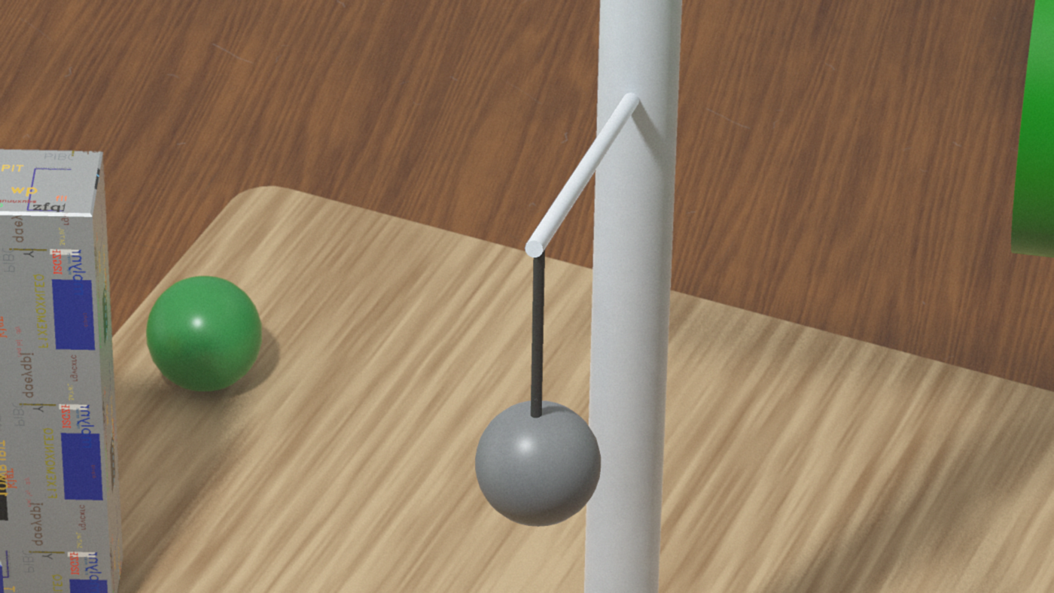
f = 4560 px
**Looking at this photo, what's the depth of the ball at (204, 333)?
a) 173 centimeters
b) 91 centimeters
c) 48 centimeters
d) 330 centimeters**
a

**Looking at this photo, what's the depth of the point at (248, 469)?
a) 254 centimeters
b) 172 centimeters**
b

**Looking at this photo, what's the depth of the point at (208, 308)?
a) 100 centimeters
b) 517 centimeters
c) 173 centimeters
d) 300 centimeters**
c

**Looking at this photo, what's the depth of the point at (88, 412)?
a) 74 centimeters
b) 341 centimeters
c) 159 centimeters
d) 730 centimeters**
c

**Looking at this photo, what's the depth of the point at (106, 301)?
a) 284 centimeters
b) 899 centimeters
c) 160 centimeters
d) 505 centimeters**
c

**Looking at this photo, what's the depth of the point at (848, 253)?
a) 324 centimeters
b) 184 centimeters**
b

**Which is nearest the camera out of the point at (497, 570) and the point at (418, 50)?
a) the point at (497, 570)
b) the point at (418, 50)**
a

